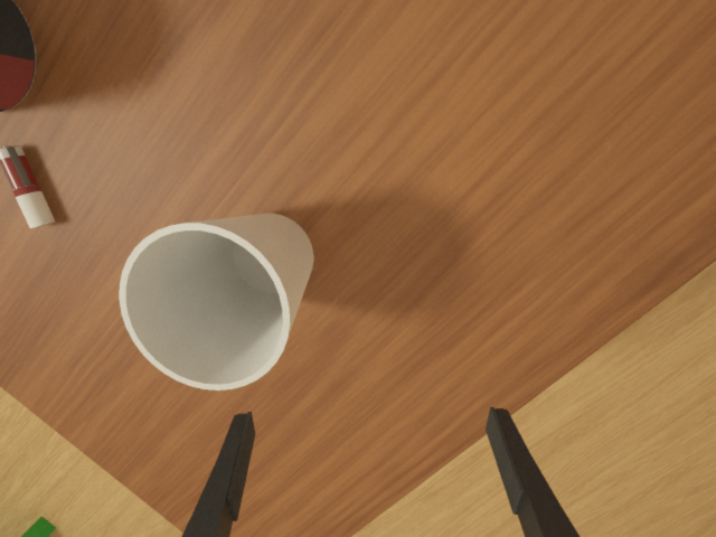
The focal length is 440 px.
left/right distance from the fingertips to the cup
8.2 centimeters left
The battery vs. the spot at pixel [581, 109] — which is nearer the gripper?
the spot at pixel [581, 109]
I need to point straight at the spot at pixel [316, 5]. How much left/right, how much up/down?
2.1 centimeters left, 9.6 centimeters up
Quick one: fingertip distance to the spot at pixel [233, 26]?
22.8 centimeters
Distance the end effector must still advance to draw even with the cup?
13.1 centimeters
